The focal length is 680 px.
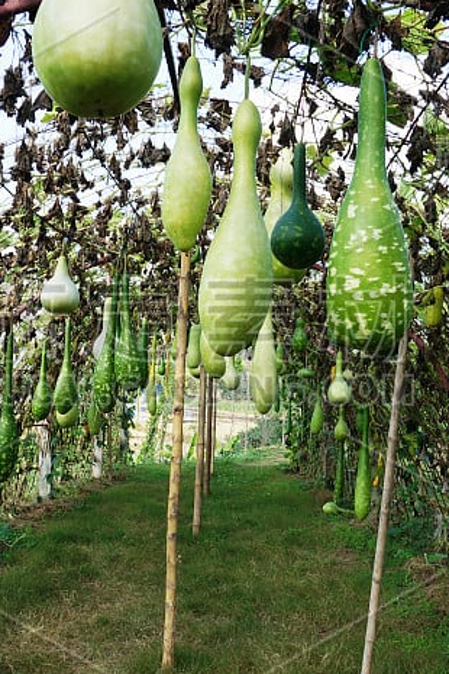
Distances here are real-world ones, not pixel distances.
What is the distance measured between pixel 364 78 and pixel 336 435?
242 inches

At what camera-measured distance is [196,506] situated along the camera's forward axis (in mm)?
8182

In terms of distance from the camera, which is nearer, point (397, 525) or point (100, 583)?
point (100, 583)

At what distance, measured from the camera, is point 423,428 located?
6.70 metres

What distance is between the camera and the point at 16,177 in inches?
155

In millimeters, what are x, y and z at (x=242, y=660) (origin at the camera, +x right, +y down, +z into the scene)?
(121, 2213, 4685)

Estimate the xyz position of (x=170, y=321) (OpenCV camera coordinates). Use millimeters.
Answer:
(-801, -232, 9973)

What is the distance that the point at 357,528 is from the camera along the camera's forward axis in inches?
346

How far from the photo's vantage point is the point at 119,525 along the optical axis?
8.41 metres

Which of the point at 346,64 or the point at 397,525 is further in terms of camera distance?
the point at 397,525

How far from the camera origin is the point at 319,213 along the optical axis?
594cm

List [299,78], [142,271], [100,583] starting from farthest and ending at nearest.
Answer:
[142,271] → [100,583] → [299,78]

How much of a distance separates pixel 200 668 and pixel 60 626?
1336mm

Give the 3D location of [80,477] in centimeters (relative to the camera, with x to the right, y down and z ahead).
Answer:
(-264, 257, 1236)

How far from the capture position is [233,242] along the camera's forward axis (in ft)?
3.99

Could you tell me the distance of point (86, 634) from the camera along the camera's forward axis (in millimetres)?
5097

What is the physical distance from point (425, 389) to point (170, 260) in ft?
10.2

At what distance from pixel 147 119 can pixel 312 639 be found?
3865 millimetres

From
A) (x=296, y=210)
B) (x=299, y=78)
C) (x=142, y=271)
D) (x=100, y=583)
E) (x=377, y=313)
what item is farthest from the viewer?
(x=142, y=271)

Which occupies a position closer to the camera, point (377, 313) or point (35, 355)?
point (377, 313)

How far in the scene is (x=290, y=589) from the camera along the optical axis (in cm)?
633

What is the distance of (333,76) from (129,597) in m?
4.87

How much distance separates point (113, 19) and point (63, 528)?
7.83 meters
